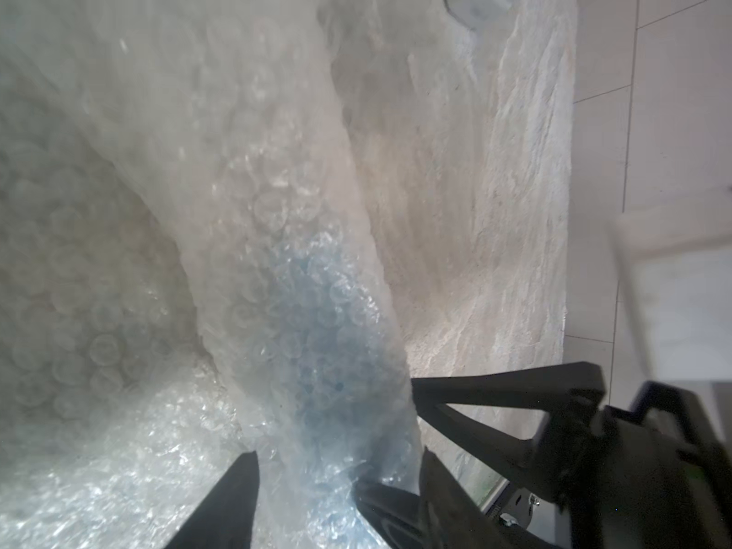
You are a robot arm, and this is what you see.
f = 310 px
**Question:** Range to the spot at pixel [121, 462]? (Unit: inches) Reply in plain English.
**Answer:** Approximately 4.0 inches.

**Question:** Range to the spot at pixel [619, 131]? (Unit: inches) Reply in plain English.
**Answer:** Approximately 17.5 inches.

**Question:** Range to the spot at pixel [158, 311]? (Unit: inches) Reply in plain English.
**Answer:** Approximately 4.2 inches.

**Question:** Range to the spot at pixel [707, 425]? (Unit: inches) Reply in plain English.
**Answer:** Approximately 4.1 inches.

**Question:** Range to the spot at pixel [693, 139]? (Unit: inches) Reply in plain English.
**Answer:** Approximately 16.0 inches.

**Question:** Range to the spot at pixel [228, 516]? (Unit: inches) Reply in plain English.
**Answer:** Approximately 2.6 inches.

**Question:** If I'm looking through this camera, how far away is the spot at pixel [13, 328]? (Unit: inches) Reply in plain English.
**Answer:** Roughly 3.2 inches from the viewpoint.

